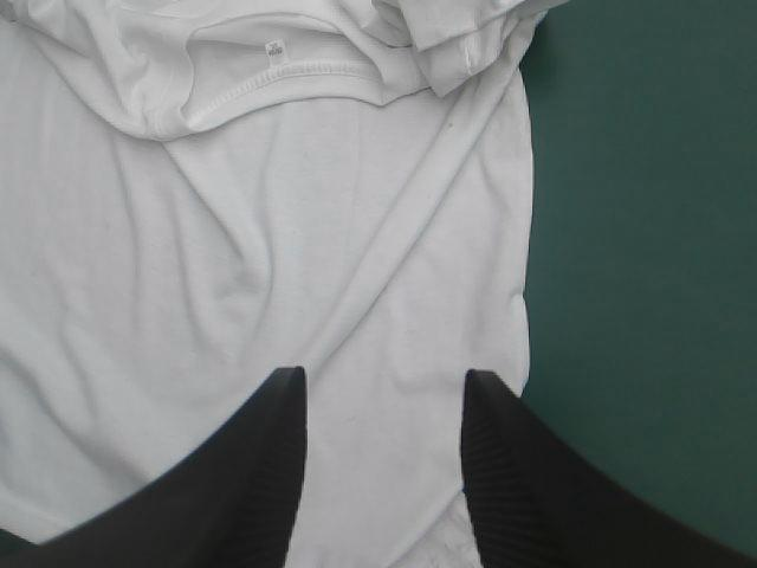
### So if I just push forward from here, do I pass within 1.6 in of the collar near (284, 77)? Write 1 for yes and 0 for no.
0

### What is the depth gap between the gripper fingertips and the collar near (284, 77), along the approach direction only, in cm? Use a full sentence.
The remaining forward travel before the fingers are even with the collar near (284, 77) is 32.9 cm.

